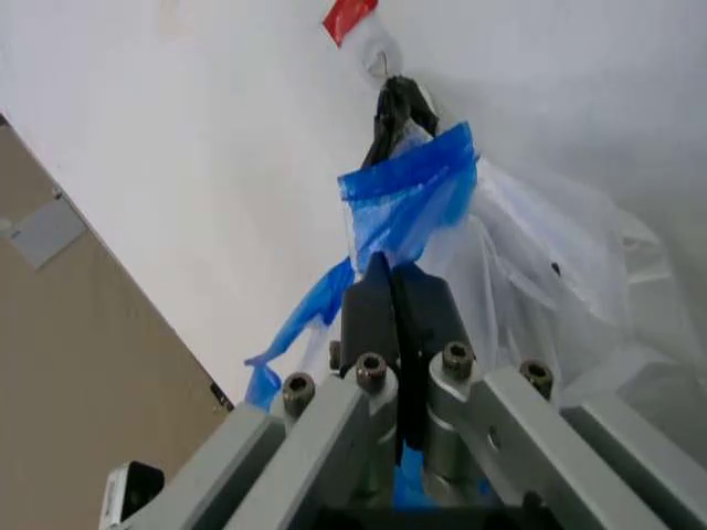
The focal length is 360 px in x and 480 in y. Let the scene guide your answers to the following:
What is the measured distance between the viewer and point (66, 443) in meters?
1.748

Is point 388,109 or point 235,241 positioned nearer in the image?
point 388,109

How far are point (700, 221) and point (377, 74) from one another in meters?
0.291

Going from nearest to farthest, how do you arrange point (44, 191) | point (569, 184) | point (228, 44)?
1. point (569, 184)
2. point (228, 44)
3. point (44, 191)

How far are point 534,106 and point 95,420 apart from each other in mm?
2245

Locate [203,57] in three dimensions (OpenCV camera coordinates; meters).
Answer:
(-0.188, -0.203, 0.459)

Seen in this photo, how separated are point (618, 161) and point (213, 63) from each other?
44.9 cm

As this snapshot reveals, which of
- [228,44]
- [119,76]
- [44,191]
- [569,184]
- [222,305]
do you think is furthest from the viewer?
[44,191]

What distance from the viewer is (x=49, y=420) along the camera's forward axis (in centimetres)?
173.7

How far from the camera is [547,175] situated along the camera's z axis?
328 millimetres

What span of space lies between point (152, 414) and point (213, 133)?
6.304 feet

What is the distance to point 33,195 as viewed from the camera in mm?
1990

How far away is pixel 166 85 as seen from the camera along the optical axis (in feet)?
1.682

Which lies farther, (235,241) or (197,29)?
(235,241)

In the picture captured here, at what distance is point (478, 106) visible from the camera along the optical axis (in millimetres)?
331

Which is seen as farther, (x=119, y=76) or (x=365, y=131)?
(x=119, y=76)

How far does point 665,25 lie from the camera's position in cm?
24.9

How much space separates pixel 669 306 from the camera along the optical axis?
0.320 metres

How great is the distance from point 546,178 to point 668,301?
0.449 feet

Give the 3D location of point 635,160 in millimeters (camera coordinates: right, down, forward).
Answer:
(235, -66, 291)

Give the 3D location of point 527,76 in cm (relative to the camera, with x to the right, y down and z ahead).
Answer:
(15.1, -12.2, 30.2)

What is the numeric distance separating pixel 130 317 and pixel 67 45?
1.806m

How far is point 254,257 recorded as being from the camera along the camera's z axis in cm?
60.4
